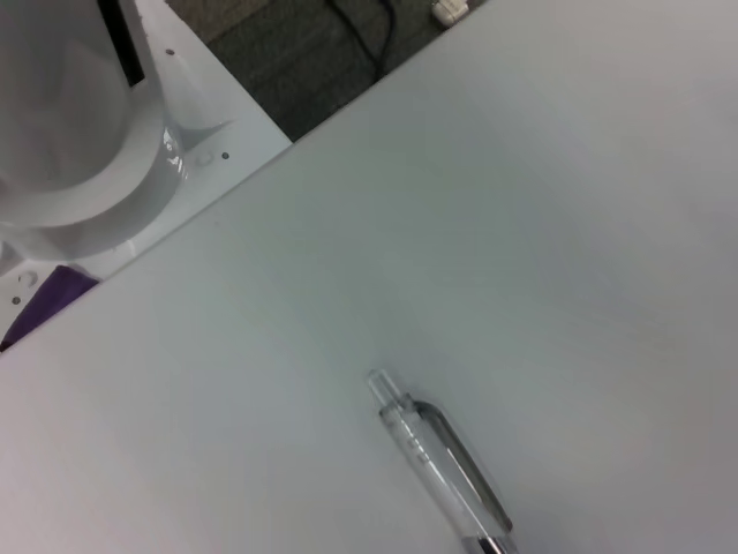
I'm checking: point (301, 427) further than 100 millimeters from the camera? Yep
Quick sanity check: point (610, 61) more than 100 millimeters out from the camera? Yep
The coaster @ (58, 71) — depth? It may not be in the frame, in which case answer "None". None
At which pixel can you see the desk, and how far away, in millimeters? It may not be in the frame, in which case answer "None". (554, 231), 229 millimeters
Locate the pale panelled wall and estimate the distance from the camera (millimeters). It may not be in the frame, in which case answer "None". None
